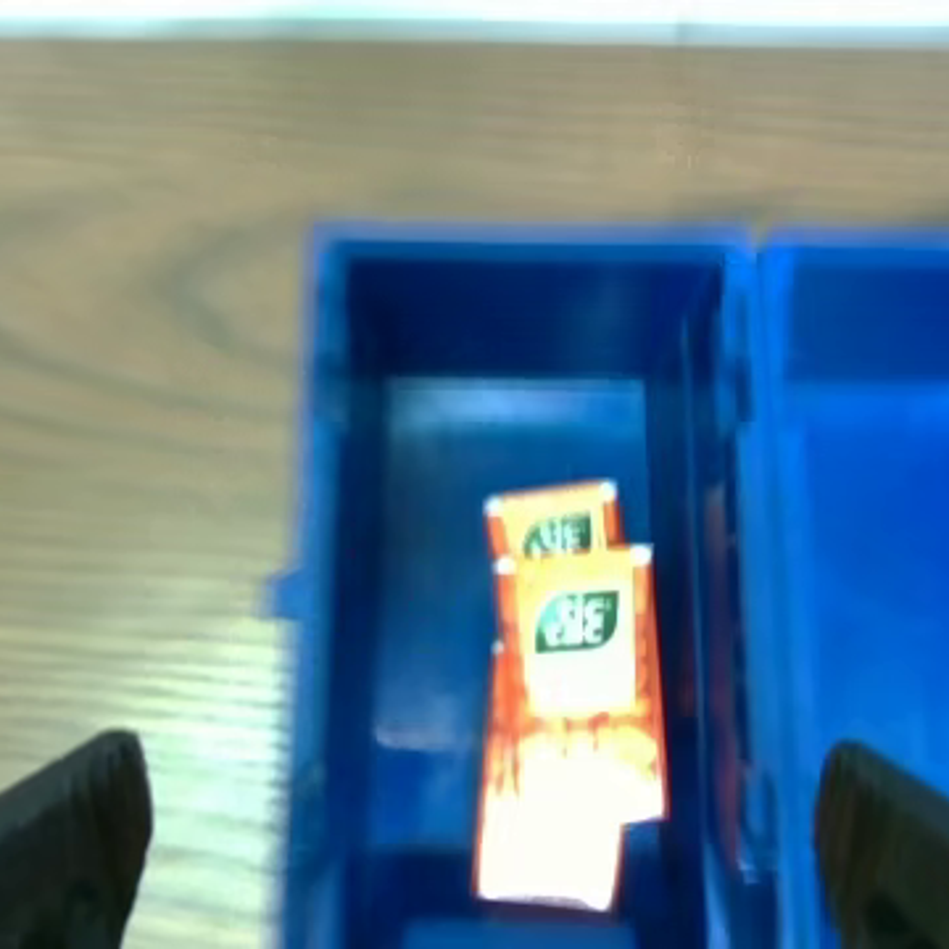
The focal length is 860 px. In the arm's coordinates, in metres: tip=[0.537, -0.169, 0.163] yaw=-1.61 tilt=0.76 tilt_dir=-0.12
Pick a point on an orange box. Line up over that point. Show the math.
Orange box: pixel (562, 517)
Where the gripper would land: (453, 754)
Offset right in the image ≈ 0.027 m
Offset up in the image ≈ 0.063 m
Image right, in the arm's axes = (cos(yaw), sin(yaw)) = (cos(-1.61), sin(-1.61)) = (-0.039, -0.999)
Image up, in the arm's axes = (-sin(yaw), cos(yaw)) = (0.999, -0.039)
Move = offset right · image right + offset up · image up = 0.027 · (-0.039, -0.999) + 0.063 · (0.999, -0.039) = (0.062, -0.029) m
Goal = tip + move = (0.537, -0.169) + (0.062, -0.029) = (0.599, -0.198) m
Length of the move = √(0.062² + (-0.029)²) = 0.068 m
Already lined up (within 0.02 m)? 0.068 ≥ 0.02, so no
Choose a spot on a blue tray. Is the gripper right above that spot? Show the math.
Blue tray: pixel (947, 438)
Where the gripper would land: (453, 754)
Offset right in the image ≈ 0.146 m
Offset up in the image ≈ 0.097 m
Image right, in the arm's axes = (cos(yaw), sin(yaw)) = (cos(-1.61), sin(-1.61)) = (-0.039, -0.999)
Image up, in the arm's axes = (-sin(yaw), cos(yaw)) = (0.999, -0.039)
Move = offset right · image right + offset up · image up = 0.146 · (-0.039, -0.999) + 0.097 · (0.999, -0.039) = (0.091, -0.150) m
Goal = tip + move = (0.537, -0.169) + (0.091, -0.150) = (0.628, -0.319) m
Length of the move = √(0.091² + (-0.150)²) = 0.175 m
Lined up (within 0.02 m)? 0.175 ≥ 0.02, so no
